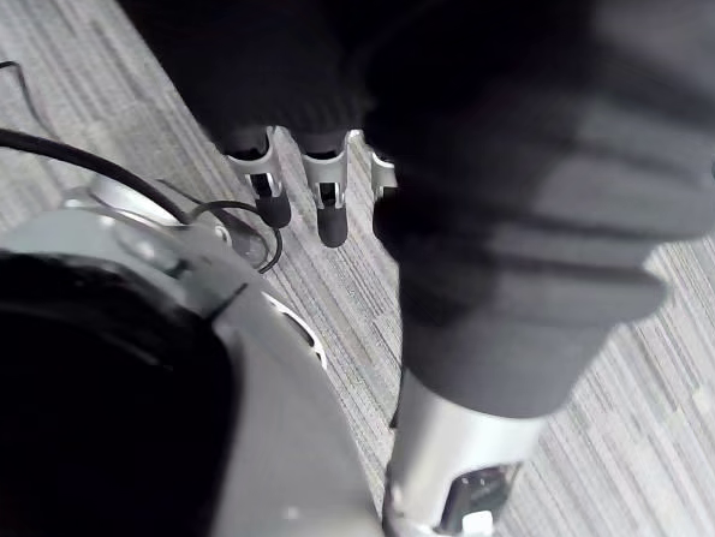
The distance from the camera to pixel column 6, row 192 is fifty-four centimetres.
The 3D distance between pixel column 130, row 77 and pixel column 346, row 316 comes to forty-nine centimetres.
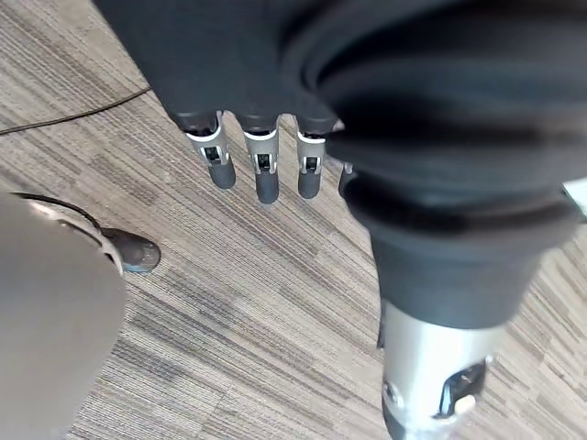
The distance from the camera to pixel column 165, row 26 is seven centimetres.
The 3D distance between pixel column 353, row 348 and pixel column 532, row 366 comes to seventy-one centimetres.
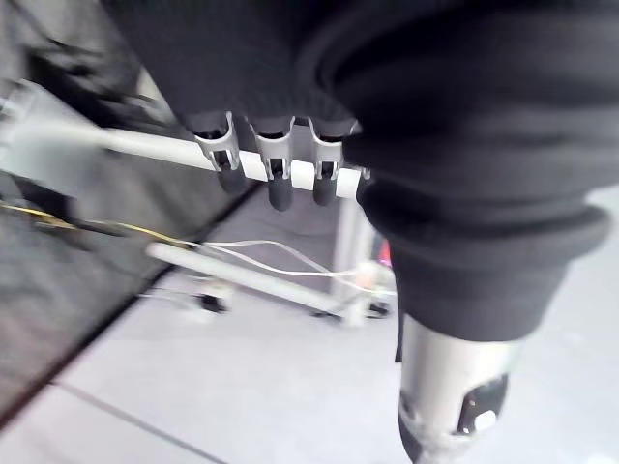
The distance from the camera to pixel column 446, row 362 is thirteen centimetres.
The 3D distance between pixel column 526, row 60 and pixel column 18, row 179 comes to seventy-nine centimetres.
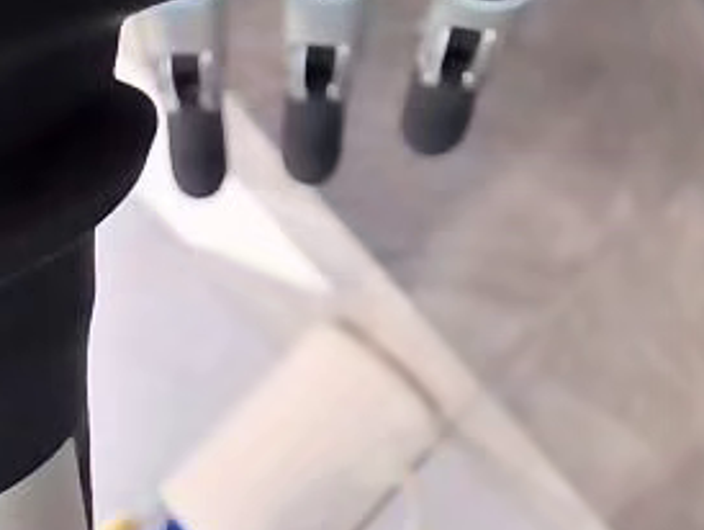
The distance from the camera to pixel column 86, row 523 is nine centimetres.
The 3D distance between pixel column 142, row 400 and pixel column 186, row 153 comes to sixty-one centimetres.
